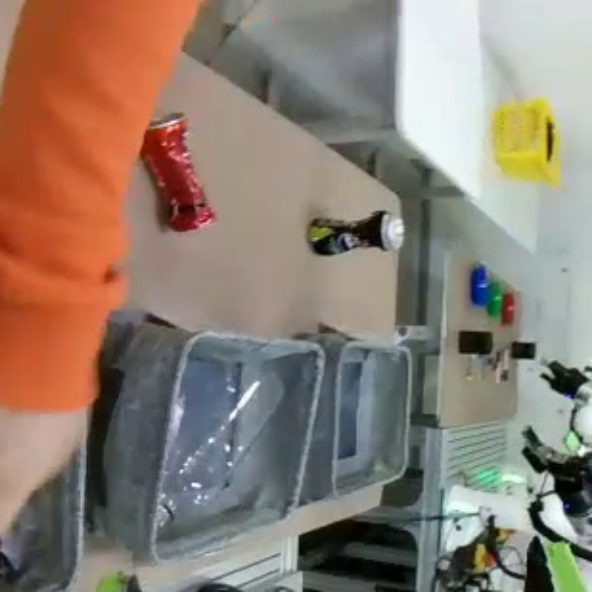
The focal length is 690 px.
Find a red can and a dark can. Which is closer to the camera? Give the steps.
Red can: pixel (175, 171), depth ≈ 67.5 cm
Dark can: pixel (353, 232), depth ≈ 96.9 cm
Compare the depths: 67.5 < 96.9
Closer to the camera: red can
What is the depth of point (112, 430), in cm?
60.5
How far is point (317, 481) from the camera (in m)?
0.94
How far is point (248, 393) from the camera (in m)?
0.85
